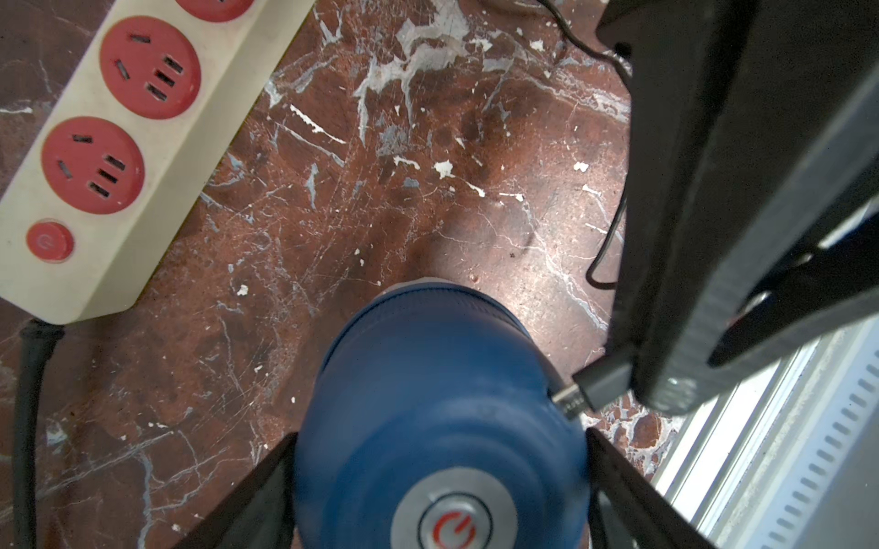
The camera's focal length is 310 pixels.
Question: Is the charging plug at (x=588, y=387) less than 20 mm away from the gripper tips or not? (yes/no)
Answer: No

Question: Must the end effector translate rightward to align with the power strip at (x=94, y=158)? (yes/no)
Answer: No

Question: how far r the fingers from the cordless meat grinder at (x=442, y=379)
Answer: Approx. 3.6 cm

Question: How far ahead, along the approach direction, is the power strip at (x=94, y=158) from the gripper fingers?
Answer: Approx. 7.1 cm

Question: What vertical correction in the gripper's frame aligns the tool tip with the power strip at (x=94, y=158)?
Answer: Up 7.1 cm

